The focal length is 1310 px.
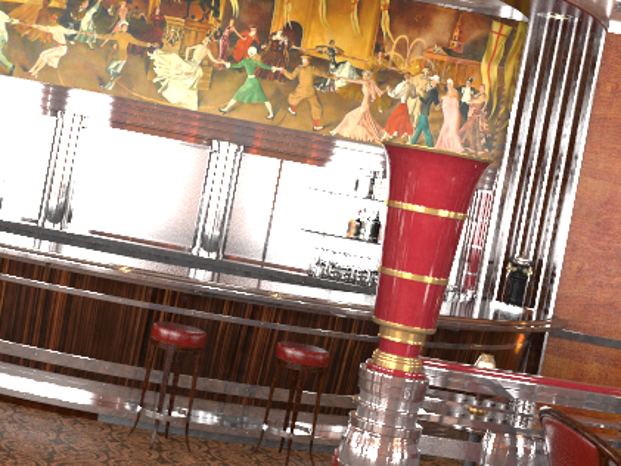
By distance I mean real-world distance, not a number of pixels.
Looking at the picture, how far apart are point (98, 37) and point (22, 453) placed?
5.03m

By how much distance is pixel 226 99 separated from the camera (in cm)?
1160

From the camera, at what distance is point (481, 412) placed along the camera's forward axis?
601 cm

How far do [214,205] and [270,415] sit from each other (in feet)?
9.79

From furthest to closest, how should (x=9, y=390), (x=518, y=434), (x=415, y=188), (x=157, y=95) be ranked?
1. (x=157, y=95)
2. (x=9, y=390)
3. (x=518, y=434)
4. (x=415, y=188)

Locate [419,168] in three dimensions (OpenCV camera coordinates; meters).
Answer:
(0.36, -0.21, 4.41)

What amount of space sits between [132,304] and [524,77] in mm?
4751

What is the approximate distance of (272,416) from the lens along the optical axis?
9151mm

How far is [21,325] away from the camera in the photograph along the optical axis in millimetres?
8686

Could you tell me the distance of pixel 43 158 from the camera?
38.2 ft

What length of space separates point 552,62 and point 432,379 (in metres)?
7.30

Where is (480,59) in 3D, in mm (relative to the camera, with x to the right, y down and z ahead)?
(1502, -1552, 11860)

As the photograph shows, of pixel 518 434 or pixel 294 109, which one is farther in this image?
pixel 294 109

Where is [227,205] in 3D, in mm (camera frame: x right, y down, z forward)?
(-740, -244, 11716)

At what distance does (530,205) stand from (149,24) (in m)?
3.72

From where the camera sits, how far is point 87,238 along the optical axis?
1128cm

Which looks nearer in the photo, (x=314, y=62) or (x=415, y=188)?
(x=415, y=188)

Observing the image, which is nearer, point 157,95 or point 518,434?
point 518,434

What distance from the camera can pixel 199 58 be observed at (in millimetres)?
11550

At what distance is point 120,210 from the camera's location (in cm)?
1176

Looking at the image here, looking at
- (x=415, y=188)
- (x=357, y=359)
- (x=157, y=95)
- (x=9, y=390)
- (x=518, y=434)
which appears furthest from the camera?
(x=157, y=95)

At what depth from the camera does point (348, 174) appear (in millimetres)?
11991

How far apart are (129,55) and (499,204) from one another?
3.54m
